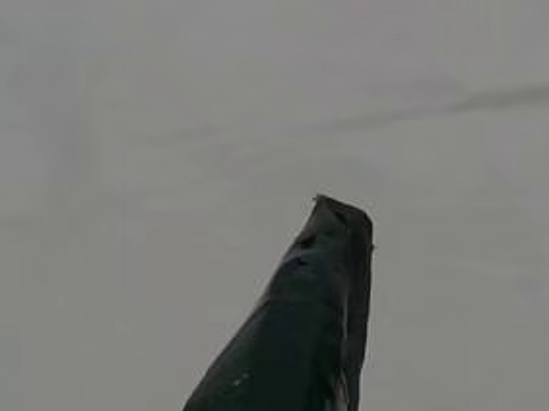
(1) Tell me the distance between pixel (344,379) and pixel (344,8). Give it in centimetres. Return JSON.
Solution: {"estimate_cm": 34.0}
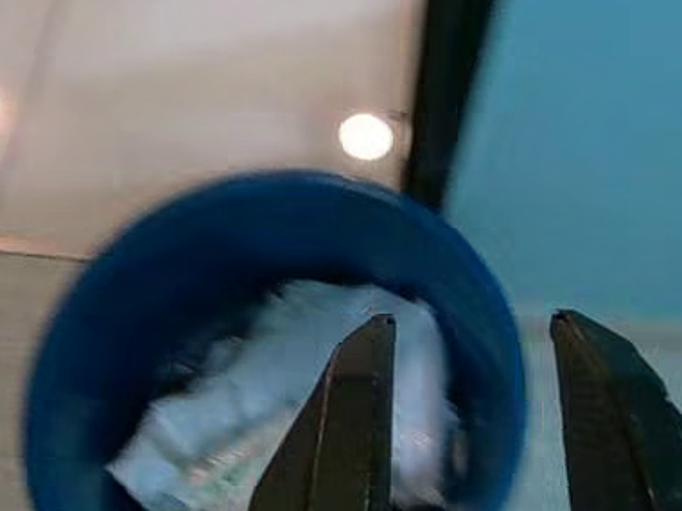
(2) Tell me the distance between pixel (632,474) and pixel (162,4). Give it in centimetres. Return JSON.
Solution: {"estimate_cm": 86.8}
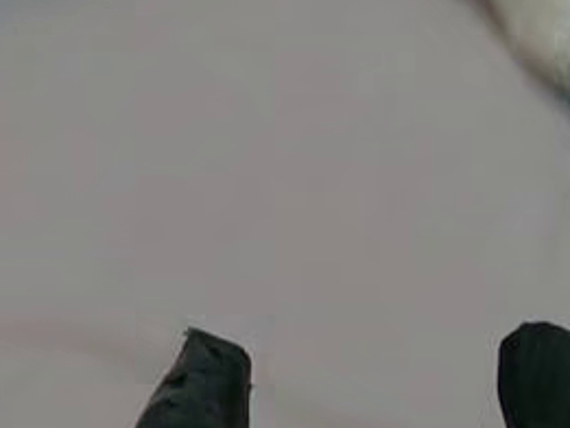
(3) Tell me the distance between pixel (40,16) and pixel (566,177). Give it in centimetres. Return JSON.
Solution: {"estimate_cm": 48.1}
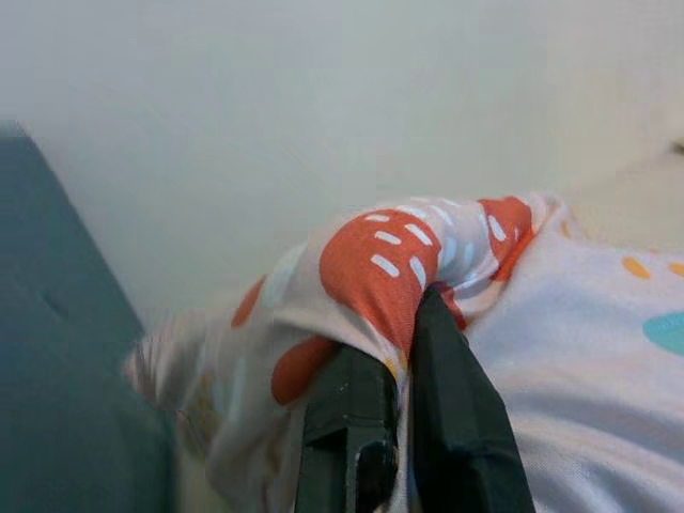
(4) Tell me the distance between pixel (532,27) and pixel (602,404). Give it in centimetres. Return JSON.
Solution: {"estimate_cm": 93.0}
